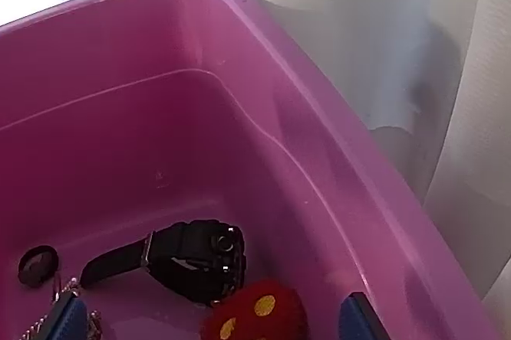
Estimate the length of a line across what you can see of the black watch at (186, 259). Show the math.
Actual span ≈ 8.4 cm
Edges: (115, 248), (245, 269)
Apparent span = √((245 - 115)² + (269 - 248)²) = 132 px
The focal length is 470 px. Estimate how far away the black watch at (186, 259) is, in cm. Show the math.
Depth = focal length × actual span / apparent span = 470 × 8.4 / 132 = 29.9 cm
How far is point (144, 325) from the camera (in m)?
0.323
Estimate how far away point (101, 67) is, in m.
0.292
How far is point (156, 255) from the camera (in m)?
0.292
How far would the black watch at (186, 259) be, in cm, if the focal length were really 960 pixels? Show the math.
Depth = focal length × actual span / apparent span = 960 × 8.4 / 132 = 61.1 cm
